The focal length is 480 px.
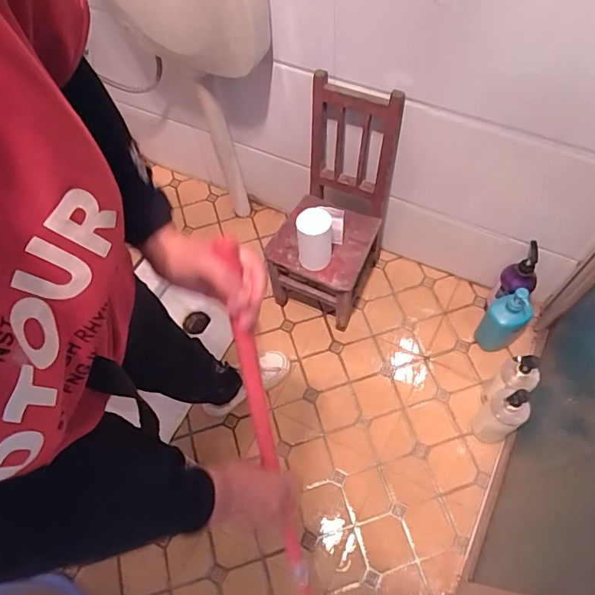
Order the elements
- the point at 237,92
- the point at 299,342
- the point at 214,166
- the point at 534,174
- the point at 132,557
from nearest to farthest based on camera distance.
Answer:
the point at 534,174, the point at 132,557, the point at 237,92, the point at 299,342, the point at 214,166

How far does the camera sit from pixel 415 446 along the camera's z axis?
117.1 centimetres

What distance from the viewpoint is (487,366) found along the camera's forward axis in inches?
50.01

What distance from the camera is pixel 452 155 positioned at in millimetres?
1034

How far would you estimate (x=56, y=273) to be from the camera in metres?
0.298

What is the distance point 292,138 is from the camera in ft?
4.057

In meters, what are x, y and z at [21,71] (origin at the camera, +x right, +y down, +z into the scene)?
(-0.134, -0.110, 0.232)

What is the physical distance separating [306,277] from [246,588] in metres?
0.720

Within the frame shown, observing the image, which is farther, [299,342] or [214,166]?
[214,166]

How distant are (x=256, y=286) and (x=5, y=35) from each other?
0.278 meters

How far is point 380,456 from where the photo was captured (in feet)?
3.818

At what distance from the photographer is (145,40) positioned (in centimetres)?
101.9

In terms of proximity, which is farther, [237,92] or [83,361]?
[237,92]

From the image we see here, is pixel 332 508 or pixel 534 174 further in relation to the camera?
pixel 332 508

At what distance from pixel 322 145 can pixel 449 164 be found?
0.304m

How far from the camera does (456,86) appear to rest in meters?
1.082

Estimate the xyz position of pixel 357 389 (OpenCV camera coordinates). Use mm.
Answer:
(159, 244, 1265)

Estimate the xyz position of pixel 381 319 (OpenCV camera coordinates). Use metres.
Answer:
(0.241, 0.064, 1.360)

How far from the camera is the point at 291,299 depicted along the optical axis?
1388 mm

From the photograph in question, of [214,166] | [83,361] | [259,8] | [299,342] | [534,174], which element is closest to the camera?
[83,361]

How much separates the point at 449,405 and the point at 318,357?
1.200 feet

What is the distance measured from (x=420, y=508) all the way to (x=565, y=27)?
39.78 inches

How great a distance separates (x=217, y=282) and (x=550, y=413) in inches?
36.30
